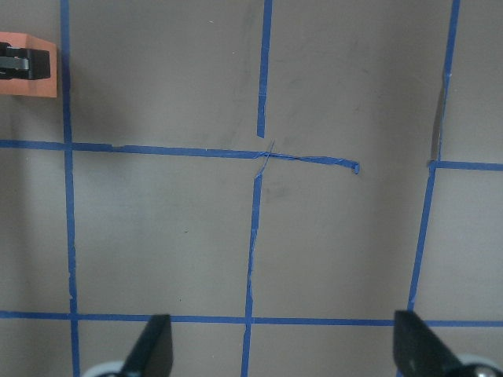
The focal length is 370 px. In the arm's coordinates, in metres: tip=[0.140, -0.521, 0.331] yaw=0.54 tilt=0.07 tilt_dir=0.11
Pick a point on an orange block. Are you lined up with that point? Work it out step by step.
Orange block: at (45, 86)
Where the gripper would land: (248, 200)
Gap right in the image ≈ -0.231 m
Gap up in the image ≈ 0.148 m
Image right, in the arm's axes = (cos(yaw), sin(yaw)) = (cos(0.54), sin(0.54)) = (0.858, 0.514)
Image up, in the arm's axes = (-sin(yaw), cos(yaw)) = (-0.514, 0.858)
Move = gap right · image right + gap up · image up = -0.231 · (0.858, 0.514) + 0.148 · (-0.514, 0.858) = (-0.274, 0.008) m
Target = tip + move = (0.140, -0.521) + (-0.274, 0.008) = (-0.134, -0.513) m
Distance to move = √((-0.274)² + 0.008²) = 0.274 m
Lined up (within 0.02 m)? 0.274 ≥ 0.02, so no
